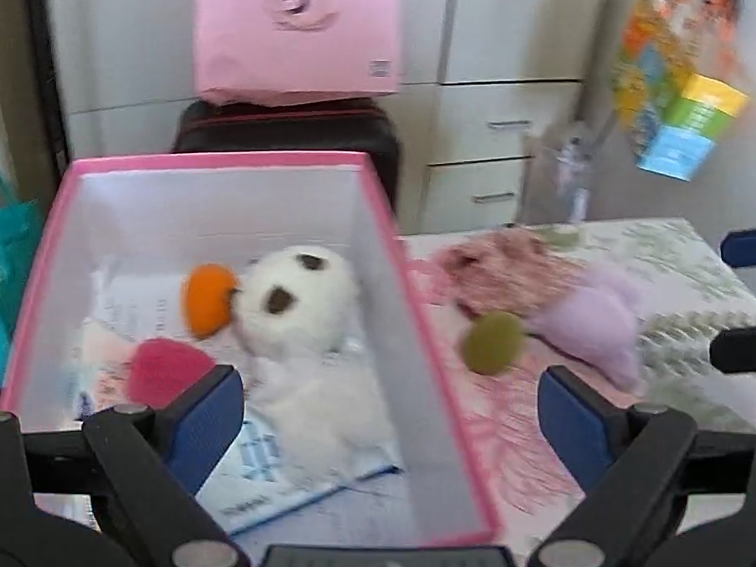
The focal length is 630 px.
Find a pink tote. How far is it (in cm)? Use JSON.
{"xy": [297, 19], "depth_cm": 90.1}
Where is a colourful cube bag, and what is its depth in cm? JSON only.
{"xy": [679, 95], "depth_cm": 85.0}
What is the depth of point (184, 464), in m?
0.102
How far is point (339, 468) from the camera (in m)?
0.325
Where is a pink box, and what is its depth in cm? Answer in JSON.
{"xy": [404, 352], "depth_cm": 34.1}
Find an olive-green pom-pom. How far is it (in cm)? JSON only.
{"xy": [492, 344], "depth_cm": 41.3}
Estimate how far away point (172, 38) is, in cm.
97.0
